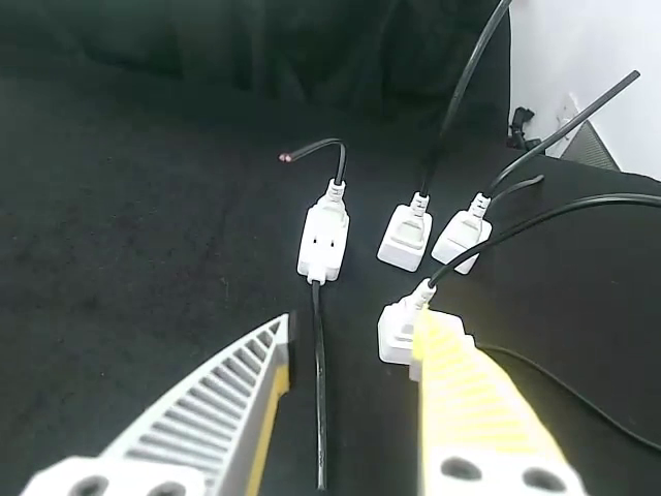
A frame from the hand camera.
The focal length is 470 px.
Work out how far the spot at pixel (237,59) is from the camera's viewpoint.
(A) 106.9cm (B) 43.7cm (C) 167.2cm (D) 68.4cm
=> (B) 43.7cm
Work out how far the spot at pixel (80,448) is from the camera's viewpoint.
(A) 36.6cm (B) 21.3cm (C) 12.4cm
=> (B) 21.3cm
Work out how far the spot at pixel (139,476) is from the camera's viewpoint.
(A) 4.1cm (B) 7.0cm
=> (B) 7.0cm
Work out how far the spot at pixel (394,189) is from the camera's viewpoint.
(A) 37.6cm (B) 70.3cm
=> (A) 37.6cm
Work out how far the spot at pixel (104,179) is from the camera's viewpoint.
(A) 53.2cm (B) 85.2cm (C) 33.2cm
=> (C) 33.2cm
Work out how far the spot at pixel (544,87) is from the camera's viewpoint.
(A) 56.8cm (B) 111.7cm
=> (B) 111.7cm
